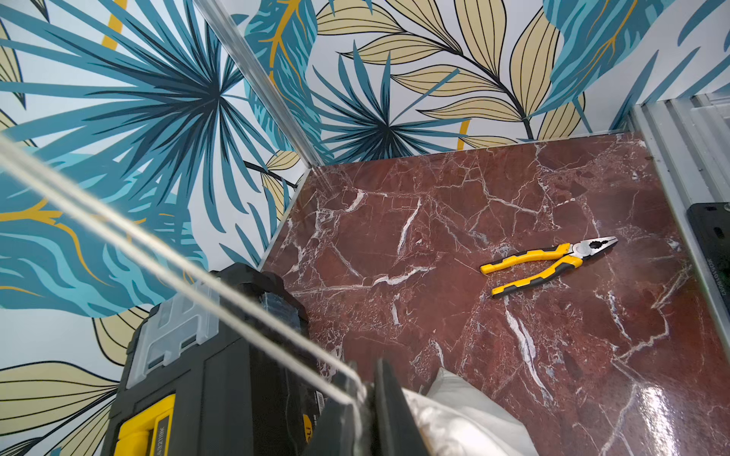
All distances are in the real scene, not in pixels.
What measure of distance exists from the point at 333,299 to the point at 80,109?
1.542ft

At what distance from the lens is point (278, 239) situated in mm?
634

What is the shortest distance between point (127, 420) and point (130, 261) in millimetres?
240

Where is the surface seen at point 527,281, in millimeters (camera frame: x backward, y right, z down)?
(-359, 229, 72)

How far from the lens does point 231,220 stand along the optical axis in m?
0.579

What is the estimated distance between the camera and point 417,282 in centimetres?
43.8

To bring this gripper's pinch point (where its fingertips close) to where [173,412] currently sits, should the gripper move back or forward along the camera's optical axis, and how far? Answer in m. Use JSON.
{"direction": "forward", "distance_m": 0.168}

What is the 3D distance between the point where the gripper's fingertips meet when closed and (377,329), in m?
0.341

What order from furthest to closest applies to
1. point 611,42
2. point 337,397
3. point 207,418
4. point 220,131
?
point 220,131, point 611,42, point 207,418, point 337,397

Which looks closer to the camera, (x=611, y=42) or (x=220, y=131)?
(x=611, y=42)

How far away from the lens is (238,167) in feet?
1.956

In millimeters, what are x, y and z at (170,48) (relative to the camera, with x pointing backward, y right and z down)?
(-469, -358, -307)

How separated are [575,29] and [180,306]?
70.3 cm

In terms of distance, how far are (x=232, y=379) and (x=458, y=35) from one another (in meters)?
0.585

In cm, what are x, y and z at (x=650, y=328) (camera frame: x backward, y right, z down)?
(-30.0, 33.6, 11.2)

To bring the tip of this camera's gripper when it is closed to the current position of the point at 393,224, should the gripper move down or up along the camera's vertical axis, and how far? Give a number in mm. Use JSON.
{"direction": "up", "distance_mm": 56}

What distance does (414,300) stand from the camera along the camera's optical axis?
0.424 metres

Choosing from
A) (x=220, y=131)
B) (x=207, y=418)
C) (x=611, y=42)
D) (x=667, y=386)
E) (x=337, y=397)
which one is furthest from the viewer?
(x=220, y=131)

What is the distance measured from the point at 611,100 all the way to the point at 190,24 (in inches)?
31.85

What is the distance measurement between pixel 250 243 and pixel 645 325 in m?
0.694

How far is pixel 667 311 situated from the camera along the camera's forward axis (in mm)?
302

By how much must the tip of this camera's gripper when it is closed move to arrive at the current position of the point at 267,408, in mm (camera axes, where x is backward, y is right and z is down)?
(-172, -101, 127)

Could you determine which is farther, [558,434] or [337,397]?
[558,434]

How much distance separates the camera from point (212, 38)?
0.538m

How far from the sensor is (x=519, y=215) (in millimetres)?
435

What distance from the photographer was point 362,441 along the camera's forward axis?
6.7 centimetres

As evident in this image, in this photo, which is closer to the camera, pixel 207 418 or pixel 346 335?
pixel 207 418
